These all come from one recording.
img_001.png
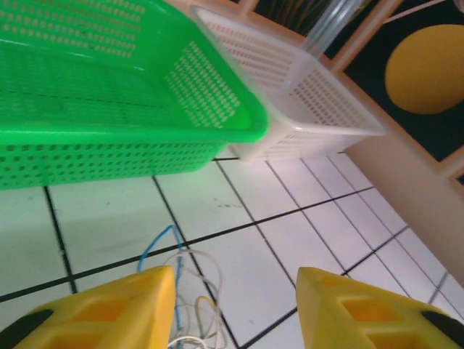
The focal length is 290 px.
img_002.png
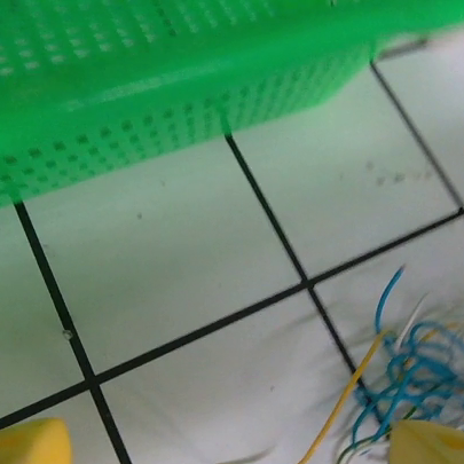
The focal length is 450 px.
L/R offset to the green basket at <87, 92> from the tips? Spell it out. Three centimetres to the left
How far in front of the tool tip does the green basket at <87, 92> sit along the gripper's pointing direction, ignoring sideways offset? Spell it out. Four centimetres
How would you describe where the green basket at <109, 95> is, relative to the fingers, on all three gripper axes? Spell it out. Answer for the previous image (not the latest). Fifteen centimetres to the left; one centimetre up; twenty-eight centimetres forward
